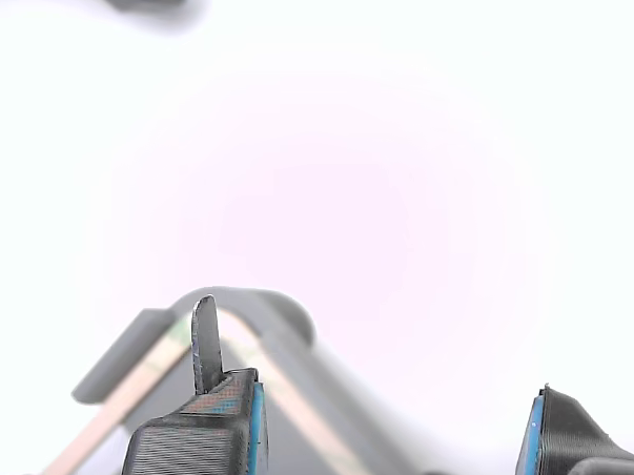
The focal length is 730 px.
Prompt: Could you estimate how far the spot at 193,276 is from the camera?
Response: 14.2 inches

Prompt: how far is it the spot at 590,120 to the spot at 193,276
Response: 8.2 inches

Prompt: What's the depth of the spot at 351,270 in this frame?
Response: 13.3 inches

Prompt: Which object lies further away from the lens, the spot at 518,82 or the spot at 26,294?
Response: the spot at 26,294

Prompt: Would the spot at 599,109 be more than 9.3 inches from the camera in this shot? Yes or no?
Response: yes

